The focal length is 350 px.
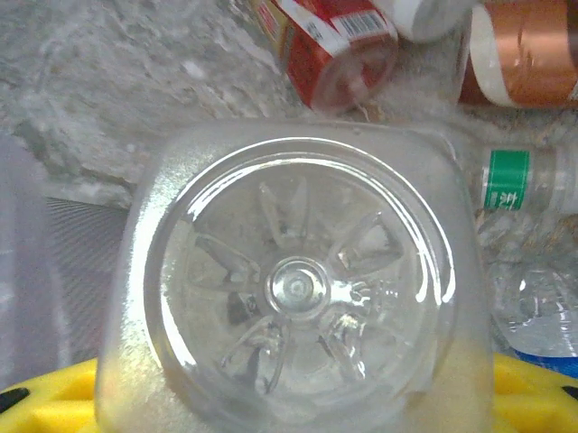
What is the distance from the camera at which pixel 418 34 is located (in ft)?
0.752

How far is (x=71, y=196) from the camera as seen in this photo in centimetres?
43.7

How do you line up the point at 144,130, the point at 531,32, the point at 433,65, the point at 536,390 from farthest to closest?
the point at 144,130 > the point at 433,65 > the point at 531,32 > the point at 536,390

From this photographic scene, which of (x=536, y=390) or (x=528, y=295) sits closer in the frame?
(x=536, y=390)

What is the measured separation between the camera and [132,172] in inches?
15.40

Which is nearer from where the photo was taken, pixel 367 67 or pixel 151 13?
pixel 367 67

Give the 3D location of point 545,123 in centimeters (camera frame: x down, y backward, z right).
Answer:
(-6.1, -22.6, 16.6)

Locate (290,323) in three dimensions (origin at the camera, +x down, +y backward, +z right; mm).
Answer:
(25, -82, 0)

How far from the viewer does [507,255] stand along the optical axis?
0.764 feet

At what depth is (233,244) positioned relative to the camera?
0.085 m

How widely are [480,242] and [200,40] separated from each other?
31.6 centimetres

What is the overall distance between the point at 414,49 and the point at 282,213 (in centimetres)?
23.5

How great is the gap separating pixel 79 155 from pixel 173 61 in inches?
6.95

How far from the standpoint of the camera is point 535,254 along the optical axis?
0.226 meters

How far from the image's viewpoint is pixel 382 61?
243 mm

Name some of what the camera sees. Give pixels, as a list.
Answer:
- clear bottle [293,288]

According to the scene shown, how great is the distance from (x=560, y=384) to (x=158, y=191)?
87mm

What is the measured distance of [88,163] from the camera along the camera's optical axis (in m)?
0.424
